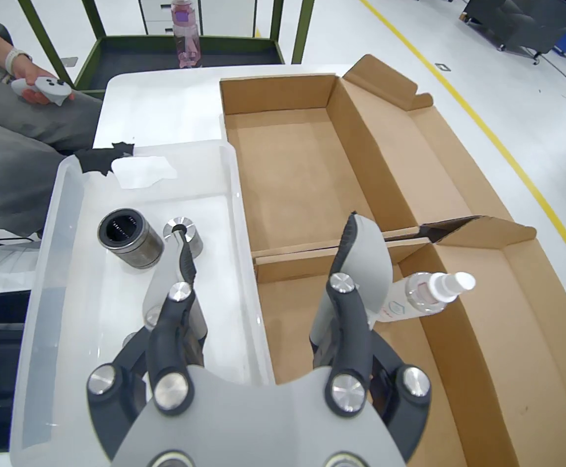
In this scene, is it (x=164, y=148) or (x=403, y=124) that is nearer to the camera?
(x=164, y=148)

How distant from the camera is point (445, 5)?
9.117 ft

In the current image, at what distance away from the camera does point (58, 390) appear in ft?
0.733

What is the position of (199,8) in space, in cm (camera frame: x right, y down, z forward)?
(-53.6, -145.0, 138.2)

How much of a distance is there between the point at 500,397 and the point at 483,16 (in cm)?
384.5

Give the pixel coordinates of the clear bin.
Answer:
(48,254)

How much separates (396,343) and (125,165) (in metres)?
0.393

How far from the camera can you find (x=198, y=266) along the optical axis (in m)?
0.304

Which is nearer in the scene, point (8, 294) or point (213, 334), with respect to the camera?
point (213, 334)

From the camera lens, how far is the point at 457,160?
1.488 ft

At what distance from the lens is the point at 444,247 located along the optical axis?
286mm

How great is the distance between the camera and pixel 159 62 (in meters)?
0.769

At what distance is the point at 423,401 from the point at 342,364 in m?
0.027

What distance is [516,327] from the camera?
0.286 metres

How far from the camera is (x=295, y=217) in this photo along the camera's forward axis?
1.148 feet

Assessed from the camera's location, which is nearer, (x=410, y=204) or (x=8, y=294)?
(x=410, y=204)

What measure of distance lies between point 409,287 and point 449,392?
0.157 m

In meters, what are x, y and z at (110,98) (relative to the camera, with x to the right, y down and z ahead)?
(-0.339, -0.264, 0.421)
